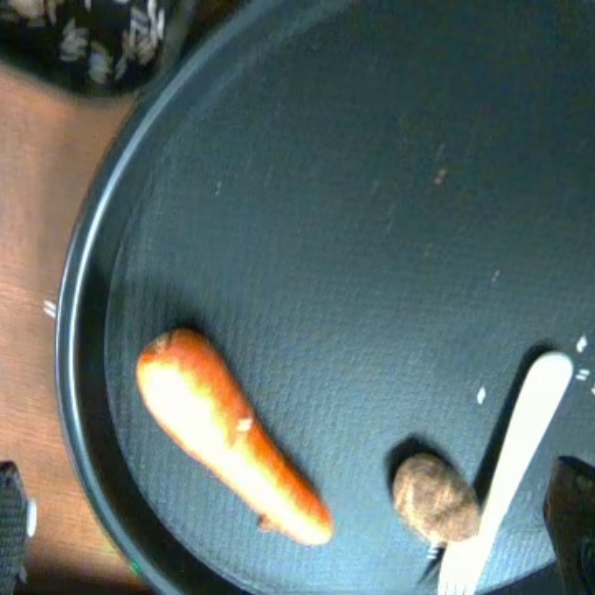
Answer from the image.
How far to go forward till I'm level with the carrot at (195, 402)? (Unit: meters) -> 0.101 meters.
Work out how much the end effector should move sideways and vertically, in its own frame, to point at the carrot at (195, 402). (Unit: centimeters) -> Left by 3.7 centimeters, then down by 5.8 centimeters.
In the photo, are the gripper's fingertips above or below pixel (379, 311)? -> Below.
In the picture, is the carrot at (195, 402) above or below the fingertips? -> Above.
